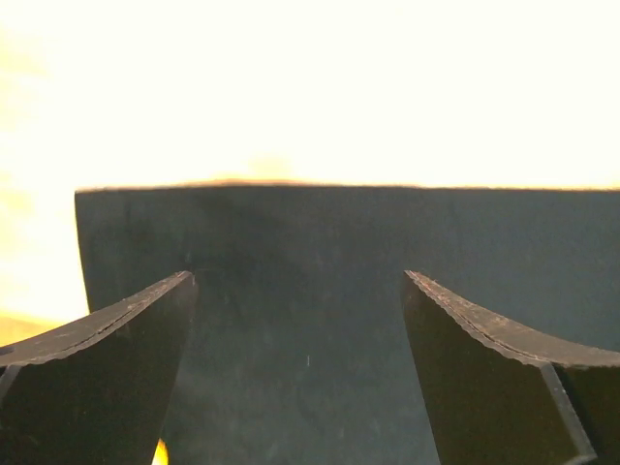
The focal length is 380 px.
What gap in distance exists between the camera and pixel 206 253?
0.213m

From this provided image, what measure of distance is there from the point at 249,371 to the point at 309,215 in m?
0.100

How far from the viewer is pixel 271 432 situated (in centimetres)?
23.6

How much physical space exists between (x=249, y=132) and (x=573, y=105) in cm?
21.5

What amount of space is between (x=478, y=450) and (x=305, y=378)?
0.527 feet

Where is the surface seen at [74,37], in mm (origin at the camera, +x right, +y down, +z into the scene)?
(-118, -99, 185)

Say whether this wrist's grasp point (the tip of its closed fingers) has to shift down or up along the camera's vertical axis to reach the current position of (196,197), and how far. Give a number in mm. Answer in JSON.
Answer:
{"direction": "up", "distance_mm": 39}

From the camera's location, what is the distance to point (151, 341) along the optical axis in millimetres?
112

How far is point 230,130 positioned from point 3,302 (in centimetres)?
14.8

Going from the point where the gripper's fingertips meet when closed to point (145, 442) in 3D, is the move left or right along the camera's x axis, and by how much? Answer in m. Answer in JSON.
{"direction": "left", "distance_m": 0.042}

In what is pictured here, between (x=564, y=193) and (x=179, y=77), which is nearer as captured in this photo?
(x=179, y=77)

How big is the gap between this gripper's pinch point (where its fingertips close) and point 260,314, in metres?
0.083

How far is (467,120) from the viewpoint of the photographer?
23.6 cm

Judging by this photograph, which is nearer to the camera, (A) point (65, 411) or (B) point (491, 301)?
(A) point (65, 411)

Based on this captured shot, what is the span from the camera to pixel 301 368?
0.234 metres

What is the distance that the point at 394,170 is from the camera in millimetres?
230

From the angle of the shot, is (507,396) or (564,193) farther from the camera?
(564,193)

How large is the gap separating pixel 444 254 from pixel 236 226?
133 millimetres

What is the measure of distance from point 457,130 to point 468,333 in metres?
0.180

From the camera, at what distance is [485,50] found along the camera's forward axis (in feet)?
0.761

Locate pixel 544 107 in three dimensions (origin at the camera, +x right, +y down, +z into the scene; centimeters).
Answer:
(15.2, -8.6, 24.6)

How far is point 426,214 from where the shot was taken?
9.39 inches

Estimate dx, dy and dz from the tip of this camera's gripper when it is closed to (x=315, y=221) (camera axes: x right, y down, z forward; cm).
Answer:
(0.7, -2.6, 7.4)

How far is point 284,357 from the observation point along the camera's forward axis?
9.09 inches

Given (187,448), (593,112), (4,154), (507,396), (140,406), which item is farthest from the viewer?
(593,112)

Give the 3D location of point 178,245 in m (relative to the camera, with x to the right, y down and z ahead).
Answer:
(-0.074, 0.004, 0.209)

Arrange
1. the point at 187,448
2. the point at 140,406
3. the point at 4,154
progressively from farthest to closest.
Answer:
the point at 187,448 → the point at 4,154 → the point at 140,406
